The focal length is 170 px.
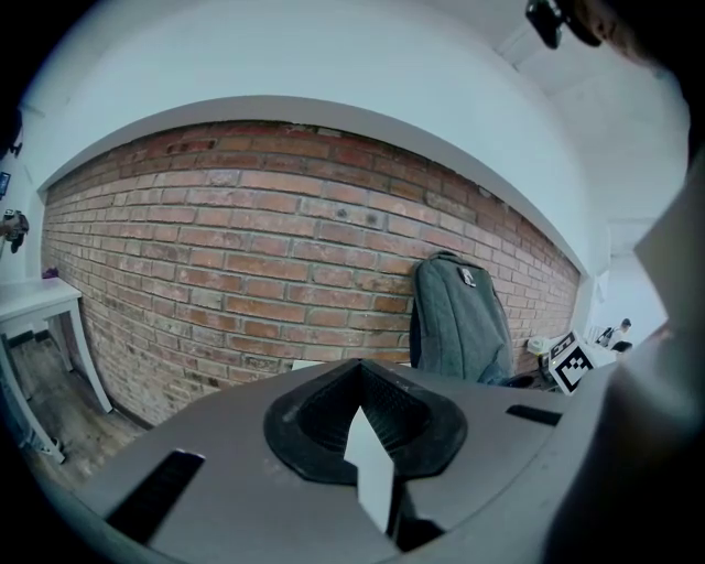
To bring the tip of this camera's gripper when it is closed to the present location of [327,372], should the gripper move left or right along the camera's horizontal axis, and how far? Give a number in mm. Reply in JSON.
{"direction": "left", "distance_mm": 24}

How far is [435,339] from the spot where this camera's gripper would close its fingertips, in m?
0.25

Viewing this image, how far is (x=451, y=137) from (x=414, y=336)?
1.841ft

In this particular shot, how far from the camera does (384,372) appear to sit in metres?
0.09

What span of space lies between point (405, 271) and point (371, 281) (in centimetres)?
11.1

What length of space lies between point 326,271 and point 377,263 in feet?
0.47

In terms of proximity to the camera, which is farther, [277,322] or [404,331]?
[404,331]

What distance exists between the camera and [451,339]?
28.4 cm

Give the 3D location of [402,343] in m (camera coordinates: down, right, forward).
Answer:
(0.207, 0.156, 0.511)

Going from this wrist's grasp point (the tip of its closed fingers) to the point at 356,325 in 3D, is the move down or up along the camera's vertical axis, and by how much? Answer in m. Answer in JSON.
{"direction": "down", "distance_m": 0.080}

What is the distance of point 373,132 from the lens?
1.150 ft

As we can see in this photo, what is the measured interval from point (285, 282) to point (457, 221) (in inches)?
22.96

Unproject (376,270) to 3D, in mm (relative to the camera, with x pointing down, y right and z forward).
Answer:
(-27, 61, 465)

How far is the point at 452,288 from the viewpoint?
0.36 meters

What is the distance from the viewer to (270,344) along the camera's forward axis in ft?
1.41

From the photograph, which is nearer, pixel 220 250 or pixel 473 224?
pixel 220 250

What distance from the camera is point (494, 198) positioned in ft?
1.73

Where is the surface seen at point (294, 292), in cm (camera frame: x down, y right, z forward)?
(3.3, -16.1, 42.8)

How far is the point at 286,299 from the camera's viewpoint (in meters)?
0.43

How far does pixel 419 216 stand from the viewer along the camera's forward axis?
47.2cm

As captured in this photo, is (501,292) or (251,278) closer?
(251,278)

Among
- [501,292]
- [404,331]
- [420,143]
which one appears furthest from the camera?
[501,292]

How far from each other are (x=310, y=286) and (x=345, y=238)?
0.16 metres

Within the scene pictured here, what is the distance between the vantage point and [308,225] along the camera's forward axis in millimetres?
416

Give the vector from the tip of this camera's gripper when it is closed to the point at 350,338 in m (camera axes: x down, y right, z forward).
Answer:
(0.121, -0.020, 0.364)

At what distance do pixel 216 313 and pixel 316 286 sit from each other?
308mm

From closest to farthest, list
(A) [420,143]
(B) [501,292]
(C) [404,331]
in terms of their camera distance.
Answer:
(A) [420,143], (C) [404,331], (B) [501,292]
